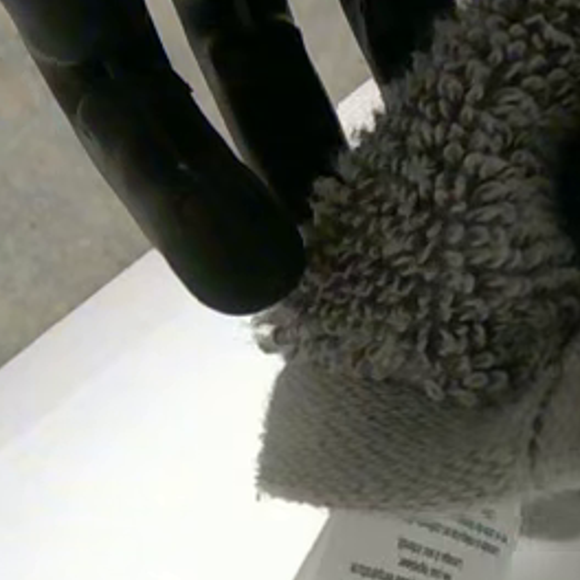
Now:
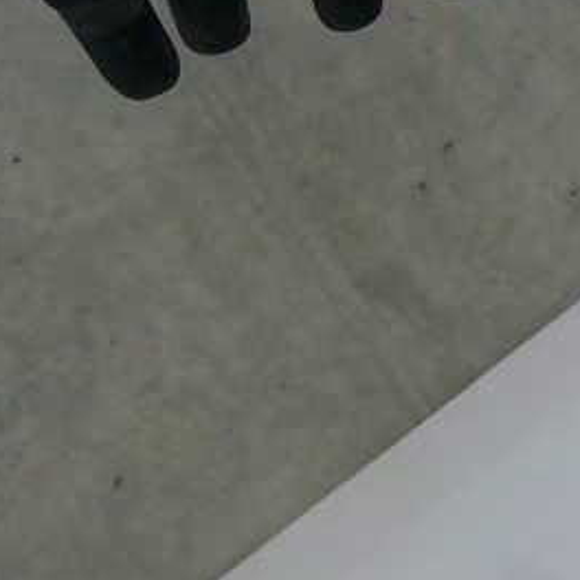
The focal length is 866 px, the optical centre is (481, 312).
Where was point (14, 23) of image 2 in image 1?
out of view
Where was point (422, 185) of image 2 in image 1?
out of view
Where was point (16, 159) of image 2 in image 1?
out of view
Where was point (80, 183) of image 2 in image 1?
out of view
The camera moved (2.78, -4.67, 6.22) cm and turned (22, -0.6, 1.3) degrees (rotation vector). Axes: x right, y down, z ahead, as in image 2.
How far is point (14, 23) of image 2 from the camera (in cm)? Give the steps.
Match in image 1: out of view, so can't triangulate
Depth ≈ 57.0 cm
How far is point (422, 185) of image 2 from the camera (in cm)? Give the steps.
Match in image 1: out of view, so can't triangulate
Depth ≈ 68.4 cm
